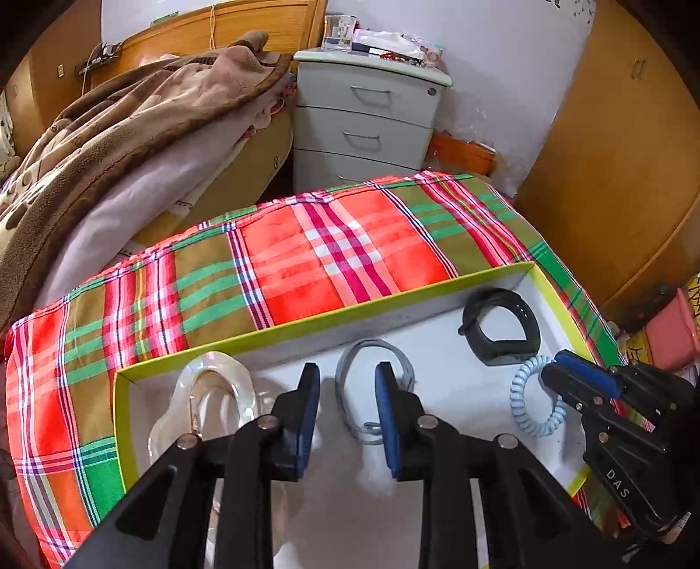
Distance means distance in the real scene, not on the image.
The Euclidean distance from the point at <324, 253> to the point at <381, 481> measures 13.9 cm.
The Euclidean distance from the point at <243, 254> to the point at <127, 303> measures 9.2 cm.
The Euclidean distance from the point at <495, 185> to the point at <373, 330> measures 134.1 cm.
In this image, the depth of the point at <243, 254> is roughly 16.9 cm.
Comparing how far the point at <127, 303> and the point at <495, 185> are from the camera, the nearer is the point at <127, 303>.
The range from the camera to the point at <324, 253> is 17.3 cm.
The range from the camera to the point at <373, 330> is 14.8 cm.
